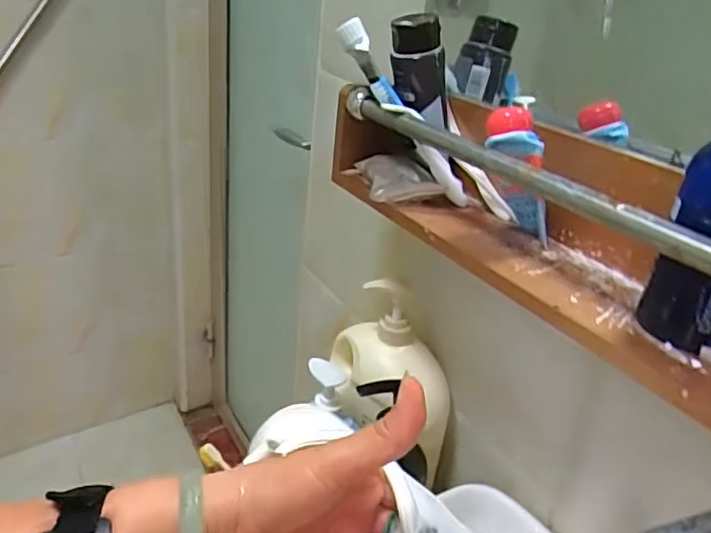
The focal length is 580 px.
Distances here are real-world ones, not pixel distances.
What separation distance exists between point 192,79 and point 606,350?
1.345 metres

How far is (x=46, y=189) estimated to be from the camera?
1.411m

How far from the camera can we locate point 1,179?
1314 millimetres

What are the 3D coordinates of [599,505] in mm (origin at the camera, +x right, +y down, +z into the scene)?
(213, 208, 532)

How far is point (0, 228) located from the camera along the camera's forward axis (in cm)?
134.6

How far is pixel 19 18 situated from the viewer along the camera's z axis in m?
1.143

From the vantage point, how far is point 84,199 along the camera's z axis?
151.4cm

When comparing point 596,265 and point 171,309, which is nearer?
point 596,265

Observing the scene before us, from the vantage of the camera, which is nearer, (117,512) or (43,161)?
(117,512)

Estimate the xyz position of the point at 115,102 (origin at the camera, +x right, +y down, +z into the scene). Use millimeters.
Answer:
(-618, -424, 1455)

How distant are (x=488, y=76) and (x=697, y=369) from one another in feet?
1.048

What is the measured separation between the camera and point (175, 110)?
1514 mm

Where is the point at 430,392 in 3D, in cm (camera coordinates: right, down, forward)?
(8.0, 13.5, 64.4)

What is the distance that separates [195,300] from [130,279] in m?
0.187

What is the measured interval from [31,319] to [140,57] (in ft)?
2.383

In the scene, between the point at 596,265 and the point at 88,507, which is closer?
the point at 88,507

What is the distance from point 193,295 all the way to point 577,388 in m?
1.240

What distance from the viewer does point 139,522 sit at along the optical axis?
0.290m

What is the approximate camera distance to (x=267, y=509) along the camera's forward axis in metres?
0.290

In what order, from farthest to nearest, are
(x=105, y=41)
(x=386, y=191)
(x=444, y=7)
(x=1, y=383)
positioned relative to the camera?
(x=444, y=7) → (x=1, y=383) → (x=105, y=41) → (x=386, y=191)

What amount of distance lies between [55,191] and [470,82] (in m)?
1.241

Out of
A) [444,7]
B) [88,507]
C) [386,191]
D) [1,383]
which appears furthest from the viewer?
[444,7]

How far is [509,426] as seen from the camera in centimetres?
63.3
